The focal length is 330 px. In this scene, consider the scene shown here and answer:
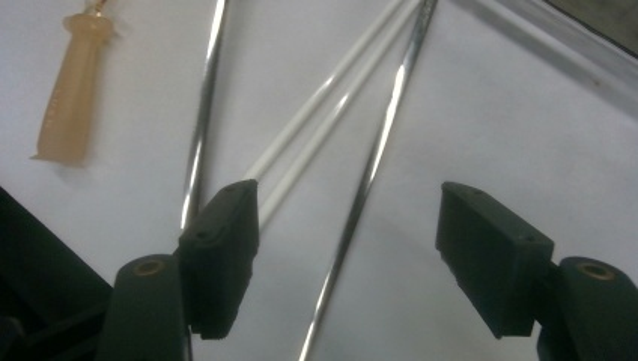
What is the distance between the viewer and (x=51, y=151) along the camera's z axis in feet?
0.508

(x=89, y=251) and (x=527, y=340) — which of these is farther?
(x=89, y=251)

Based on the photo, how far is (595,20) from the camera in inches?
5.73

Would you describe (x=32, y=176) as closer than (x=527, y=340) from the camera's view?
No

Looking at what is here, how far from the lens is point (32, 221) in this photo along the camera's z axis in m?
0.183

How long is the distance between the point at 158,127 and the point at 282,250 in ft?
0.296

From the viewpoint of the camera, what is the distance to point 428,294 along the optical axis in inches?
5.90

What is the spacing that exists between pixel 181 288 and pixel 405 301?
4.58 inches

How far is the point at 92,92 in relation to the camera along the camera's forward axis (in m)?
0.168

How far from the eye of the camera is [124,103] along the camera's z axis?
0.562 feet

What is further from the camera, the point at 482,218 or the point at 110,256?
the point at 110,256

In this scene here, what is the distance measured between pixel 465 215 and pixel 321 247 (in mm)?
84

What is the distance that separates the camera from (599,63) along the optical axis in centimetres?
15.1

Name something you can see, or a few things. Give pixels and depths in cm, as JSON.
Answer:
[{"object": "steel chopstick", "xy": [369, 173], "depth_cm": 15.7}]

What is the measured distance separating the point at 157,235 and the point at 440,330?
0.143 metres

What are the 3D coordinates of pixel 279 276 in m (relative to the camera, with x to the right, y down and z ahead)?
(-0.019, 0.046, 0.157)

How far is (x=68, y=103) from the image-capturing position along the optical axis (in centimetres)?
15.8

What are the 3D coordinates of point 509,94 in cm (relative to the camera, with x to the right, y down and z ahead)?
(9.0, -4.1, 15.4)
